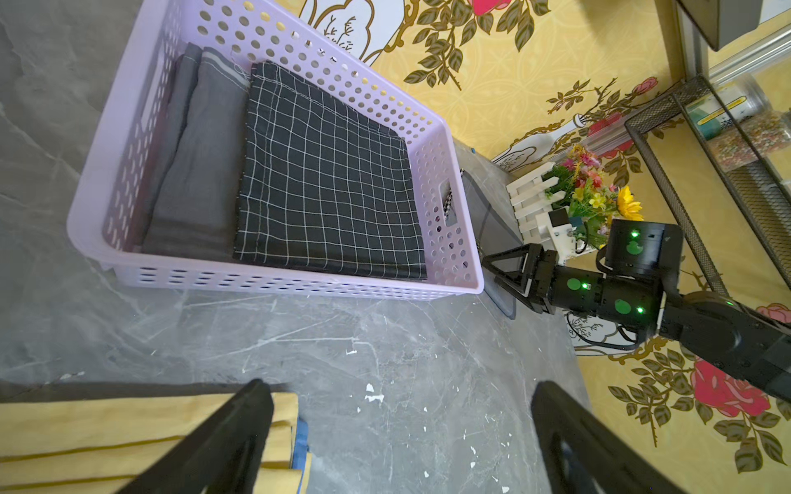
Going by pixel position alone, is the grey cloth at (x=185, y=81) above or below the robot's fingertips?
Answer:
above
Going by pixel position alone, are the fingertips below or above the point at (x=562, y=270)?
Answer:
below
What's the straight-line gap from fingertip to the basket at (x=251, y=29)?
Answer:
about 13.5 inches
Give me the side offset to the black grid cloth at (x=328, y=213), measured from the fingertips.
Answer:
2.8 inches to the left
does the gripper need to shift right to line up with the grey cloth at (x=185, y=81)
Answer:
no
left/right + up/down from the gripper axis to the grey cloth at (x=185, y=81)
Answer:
7.4 inches to the left / 3.7 inches up
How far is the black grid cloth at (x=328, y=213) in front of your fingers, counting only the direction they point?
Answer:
about 8.0 inches
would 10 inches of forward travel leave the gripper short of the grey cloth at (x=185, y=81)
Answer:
no
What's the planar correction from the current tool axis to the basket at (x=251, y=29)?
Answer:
5.8 inches to the left / 5.5 inches up
